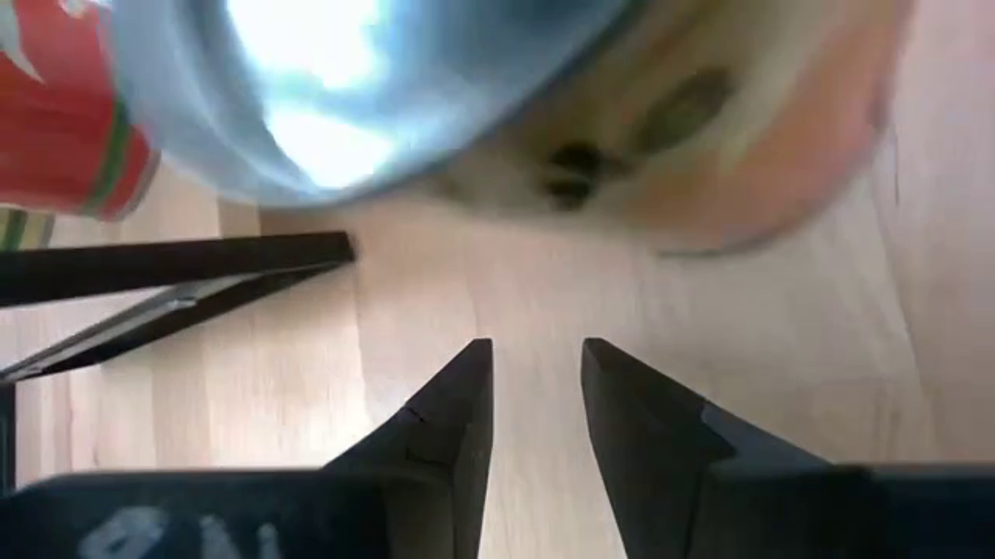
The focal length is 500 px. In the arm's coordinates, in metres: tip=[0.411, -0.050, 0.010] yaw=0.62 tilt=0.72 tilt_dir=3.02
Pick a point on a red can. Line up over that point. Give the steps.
Red can: at (78, 157)
Where the gripper would land: (577, 358)
Offset right in the picture ≈ -0.114 m
Offset up in the picture ≈ 0.053 m
Picture right, in the arm's axes = (cos(yaw), sin(yaw)) = (cos(0.62), sin(0.62)) = (0.814, 0.581)
Picture up, in the arm's axes = (-sin(yaw), cos(yaw)) = (-0.581, 0.814)
Move = offset right × picture right + offset up × picture up = -0.114 × (0.814, 0.581) + 0.053 × (-0.581, 0.814) = (-0.124, -0.023) m
Target = tip + move = (0.411, -0.050) + (-0.124, -0.023) = (0.287, -0.073) m
Length of the move = √((-0.124)² + (-0.023)²) = 0.126 m
Already lined up (within 0.02 m)? 0.126 ≥ 0.02, so no
